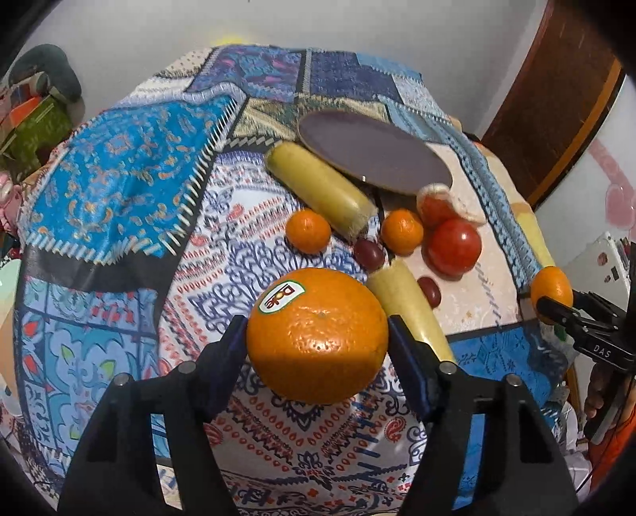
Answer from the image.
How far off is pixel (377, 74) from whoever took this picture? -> 43.3 cm
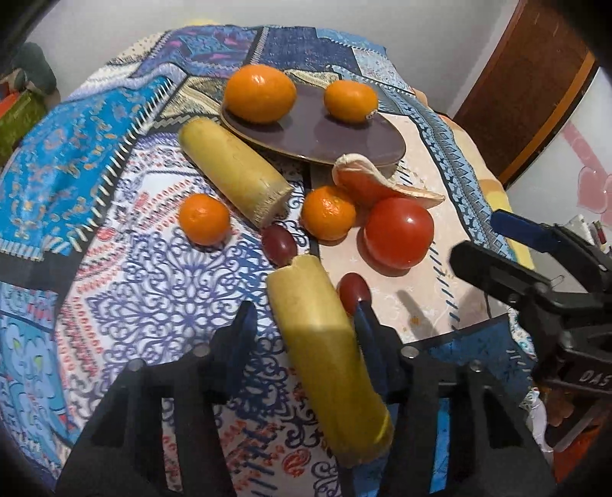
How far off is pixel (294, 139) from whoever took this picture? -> 20.0 cm
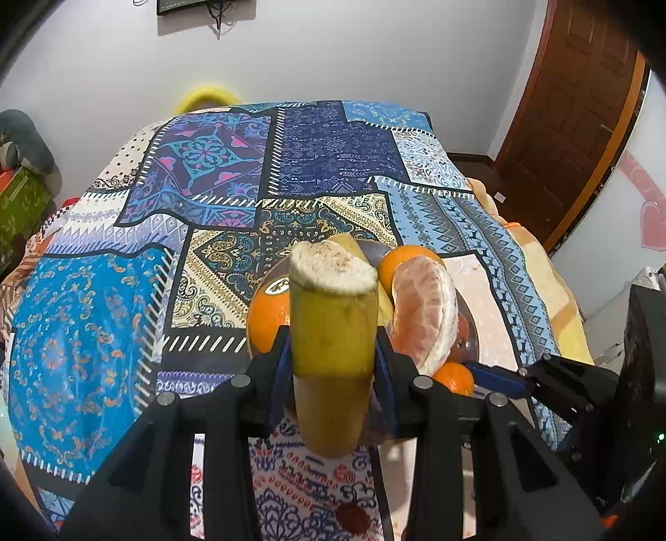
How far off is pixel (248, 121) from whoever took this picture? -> 37.4 cm
